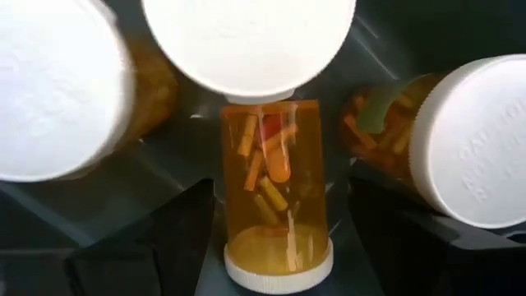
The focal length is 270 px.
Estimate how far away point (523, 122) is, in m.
0.07
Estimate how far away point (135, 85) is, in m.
0.06
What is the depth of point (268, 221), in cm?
9.7
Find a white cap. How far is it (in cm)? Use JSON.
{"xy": [468, 141], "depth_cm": 6.5}
